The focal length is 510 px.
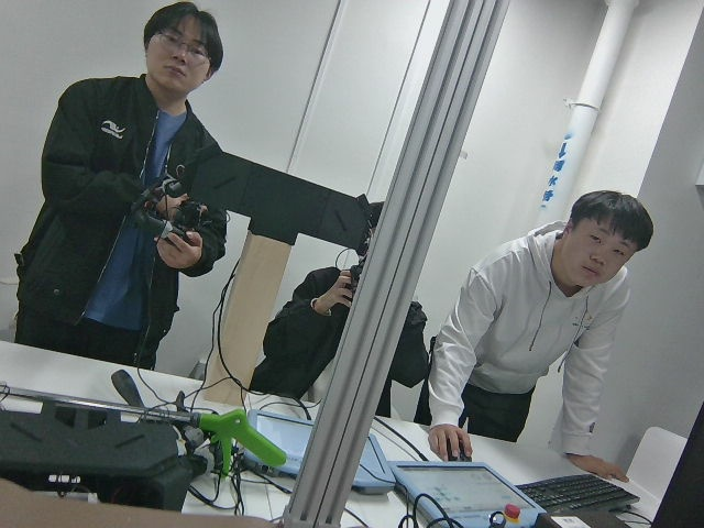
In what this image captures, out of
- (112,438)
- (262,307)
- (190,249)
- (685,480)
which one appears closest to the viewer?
(112,438)

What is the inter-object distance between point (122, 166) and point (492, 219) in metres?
1.889

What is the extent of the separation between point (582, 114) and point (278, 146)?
4.608 feet

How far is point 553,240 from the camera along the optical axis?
1.458 m

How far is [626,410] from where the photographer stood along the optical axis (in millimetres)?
2300

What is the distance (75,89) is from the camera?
4.277ft

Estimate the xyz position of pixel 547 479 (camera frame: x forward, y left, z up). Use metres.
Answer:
(1.301, -0.496, -0.541)

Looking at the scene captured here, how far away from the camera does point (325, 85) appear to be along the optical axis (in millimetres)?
2310

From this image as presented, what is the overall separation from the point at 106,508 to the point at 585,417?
1388mm

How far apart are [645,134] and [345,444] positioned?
2.155m

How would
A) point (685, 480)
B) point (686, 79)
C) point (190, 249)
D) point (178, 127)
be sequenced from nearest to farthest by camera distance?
point (685, 480), point (190, 249), point (178, 127), point (686, 79)

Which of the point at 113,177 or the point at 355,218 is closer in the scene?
the point at 355,218

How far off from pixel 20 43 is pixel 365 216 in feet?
5.680

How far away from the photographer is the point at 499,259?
59.57 inches

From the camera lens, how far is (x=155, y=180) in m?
1.393

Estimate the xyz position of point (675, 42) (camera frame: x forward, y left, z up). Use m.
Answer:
(2.177, -1.385, 0.963)

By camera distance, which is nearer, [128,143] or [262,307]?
[262,307]

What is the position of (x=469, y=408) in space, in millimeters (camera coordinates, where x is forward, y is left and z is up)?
(1789, -407, -495)

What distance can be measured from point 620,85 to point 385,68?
3.612ft

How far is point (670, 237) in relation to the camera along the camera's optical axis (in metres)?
2.216

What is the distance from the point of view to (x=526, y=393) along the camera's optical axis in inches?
70.17

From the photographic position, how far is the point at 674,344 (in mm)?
2321

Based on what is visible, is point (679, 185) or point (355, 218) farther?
point (679, 185)
